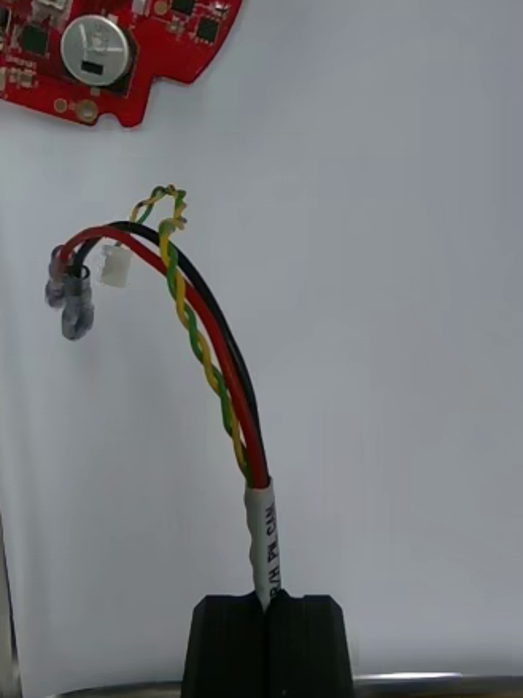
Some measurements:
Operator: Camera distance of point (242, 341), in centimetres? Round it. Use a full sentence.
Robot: Seen from the camera, point (242, 341) lies at a depth of 19 centimetres.
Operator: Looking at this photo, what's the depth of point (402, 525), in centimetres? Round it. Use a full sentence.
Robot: The camera is separated from point (402, 525) by 21 centimetres.
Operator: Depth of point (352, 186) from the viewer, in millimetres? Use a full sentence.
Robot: From the lens, point (352, 186) is about 177 millimetres away.
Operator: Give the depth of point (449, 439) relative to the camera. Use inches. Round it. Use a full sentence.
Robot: From where the picture was taken, point (449, 439) is about 8 inches away.
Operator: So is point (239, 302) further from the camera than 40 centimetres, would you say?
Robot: Nope
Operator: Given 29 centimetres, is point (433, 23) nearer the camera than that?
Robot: Yep
